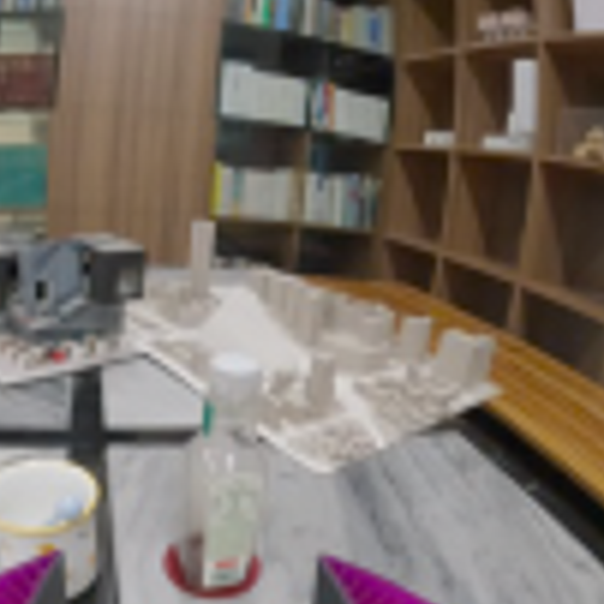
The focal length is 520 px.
Depth reading at the surface at <589, 475>?
A: 178.6 cm B: 88.2 cm C: 43.5 cm D: 21.5 cm
B
How far off is the surface at <38, 397> from the surface at <589, 475>?
A: 63.7 cm B: 40.1 cm C: 101.1 cm
C
How far from the camera would you say the surface at <266, 559> is?
A: 26.7 cm B: 79.4 cm C: 46.1 cm
C
Find which of the surface at <38, 397> and the surface at <559, 164> lies farther from the camera.
A: the surface at <559, 164> B: the surface at <38, 397>
A
Estimate the real-world distance between the surface at <86, 403> and the surface at <266, 559>.
A: 22.3 cm B: 12.9 cm C: 38.5 cm
C
